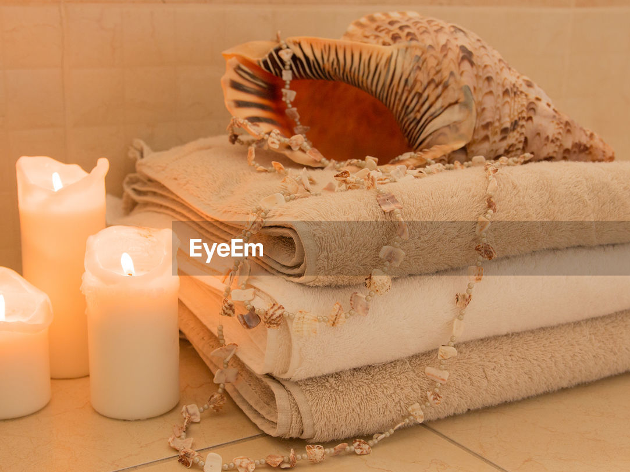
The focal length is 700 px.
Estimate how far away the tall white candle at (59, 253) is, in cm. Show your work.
Edges: (63, 163), (57, 378)
Real size ≈ 20.8 cm
Size in the image = √((63 - 57)² + (378 - 163)²) = 215 px
Distance = focal length · real size / size in the image = 700 · 20.8 / 215 = 67.7 cm
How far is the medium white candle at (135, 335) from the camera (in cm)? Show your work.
Edges: (129, 226), (130, 420)
Real size ≈ 16.9 cm
Size in the image = √((130 - 129)² + (420 - 226)²) = 194 px
Distance = focal length · real size / size in the image = 700 · 16.9 / 194 = 61.0 cm
